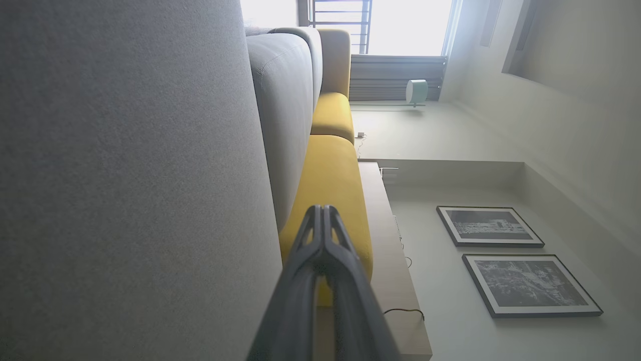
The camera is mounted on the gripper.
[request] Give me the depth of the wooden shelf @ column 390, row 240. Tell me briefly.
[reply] The wooden shelf @ column 390, row 240 sits about 1.33 m away.
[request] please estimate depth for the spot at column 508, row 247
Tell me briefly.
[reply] Looks like 1.64 m.
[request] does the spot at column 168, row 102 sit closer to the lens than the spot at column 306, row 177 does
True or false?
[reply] True
